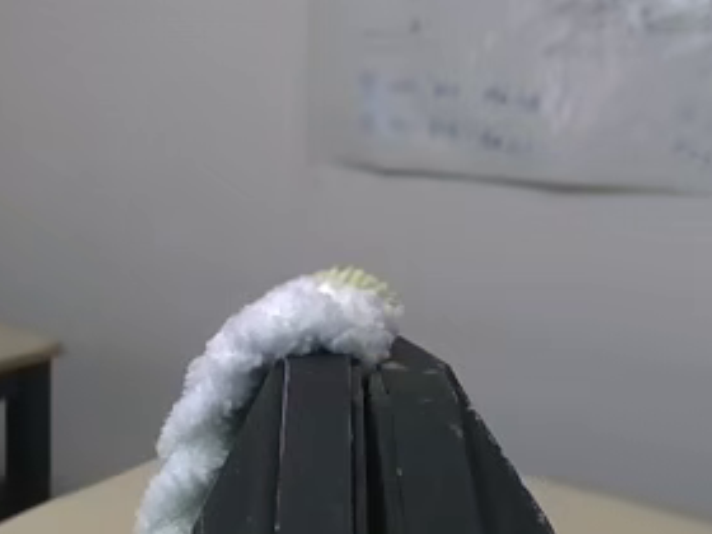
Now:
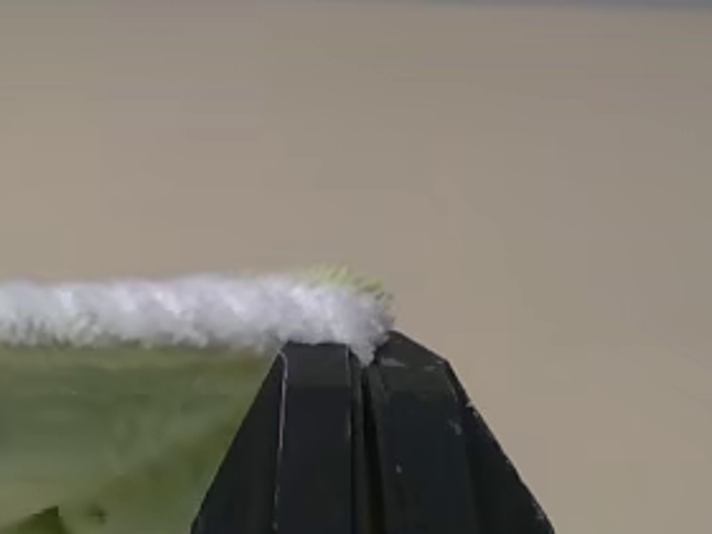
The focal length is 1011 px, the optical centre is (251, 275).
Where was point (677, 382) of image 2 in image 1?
out of view
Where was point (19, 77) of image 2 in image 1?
out of view
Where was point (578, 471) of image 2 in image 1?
out of view
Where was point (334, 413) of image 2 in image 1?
on the gripper
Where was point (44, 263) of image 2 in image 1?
out of view
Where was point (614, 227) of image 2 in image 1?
out of view
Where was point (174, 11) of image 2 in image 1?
hidden
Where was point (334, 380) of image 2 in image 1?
on the gripper
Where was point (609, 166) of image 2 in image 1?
out of view
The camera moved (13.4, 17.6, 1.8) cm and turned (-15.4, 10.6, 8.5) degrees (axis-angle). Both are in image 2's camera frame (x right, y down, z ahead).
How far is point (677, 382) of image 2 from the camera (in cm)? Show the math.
Same point in image 1: out of view, so can't triangulate
Depth by eye ≈ 37.1 cm
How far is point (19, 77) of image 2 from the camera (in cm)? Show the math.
Same point in image 1: out of view, so can't triangulate
Depth by eye ≈ 77.5 cm
